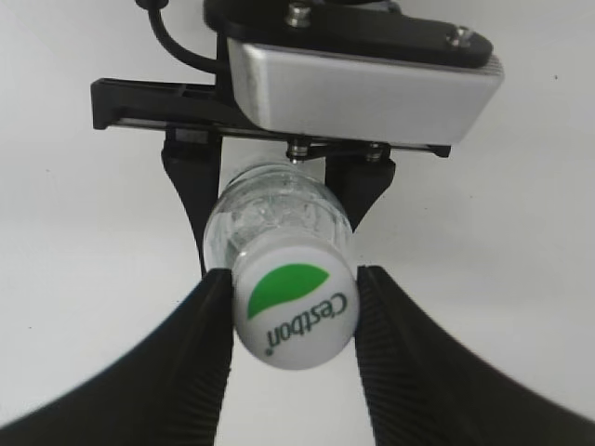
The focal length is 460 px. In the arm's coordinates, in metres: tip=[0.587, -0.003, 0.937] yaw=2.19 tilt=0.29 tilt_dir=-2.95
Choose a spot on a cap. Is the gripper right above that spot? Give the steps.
Cap: pixel (295, 317)
Spot straight below the gripper: (295, 301)
Gap right in the image ≈ -0.002 m
Gap up in the image ≈ 0.000 m
Image right, in the arm's axes = (cos(yaw), sin(yaw)) = (cos(2.19), sin(2.19)) = (-0.580, 0.814)
Image up, in the arm's axes = (-sin(yaw), cos(yaw)) = (-0.814, -0.580)
Move = gap right × image right + gap up × image up = -0.002 × (-0.580, 0.814) + 0.000 × (-0.814, -0.580) = (0.001, -0.002) m
New position = tip + move = (0.587, -0.003) + (0.001, -0.002) = (0.588, -0.005) m
Distance to move = √(0.001² + (-0.002)²) = 0.002 m
Lined up (within 0.02 m)? 0.002 < 0.02, so yes
